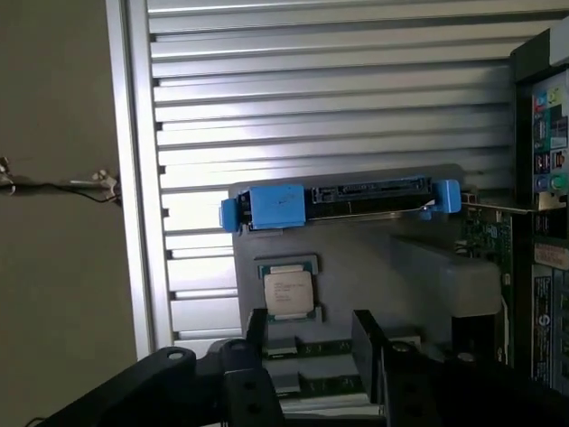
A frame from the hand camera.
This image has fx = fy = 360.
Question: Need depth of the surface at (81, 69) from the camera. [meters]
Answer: That's 1.119 m.

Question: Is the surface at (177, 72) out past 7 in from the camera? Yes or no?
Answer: yes

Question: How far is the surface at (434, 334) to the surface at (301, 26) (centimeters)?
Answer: It comes to 30.6 cm.

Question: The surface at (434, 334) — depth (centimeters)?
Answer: Roughly 32.7 cm from the viewpoint.

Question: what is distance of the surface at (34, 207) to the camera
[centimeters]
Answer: 113.0 cm from the camera.

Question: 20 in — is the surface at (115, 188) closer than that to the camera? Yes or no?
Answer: no

